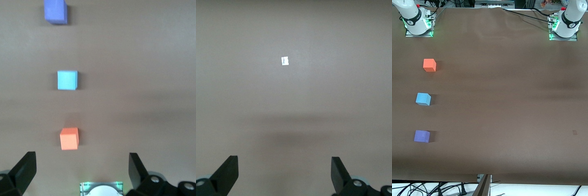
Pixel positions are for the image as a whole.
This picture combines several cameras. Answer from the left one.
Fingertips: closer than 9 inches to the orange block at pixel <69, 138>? no
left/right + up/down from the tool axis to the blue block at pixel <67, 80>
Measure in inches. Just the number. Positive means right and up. -2.9, +3.1
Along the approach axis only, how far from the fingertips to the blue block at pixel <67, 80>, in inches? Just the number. 15.0
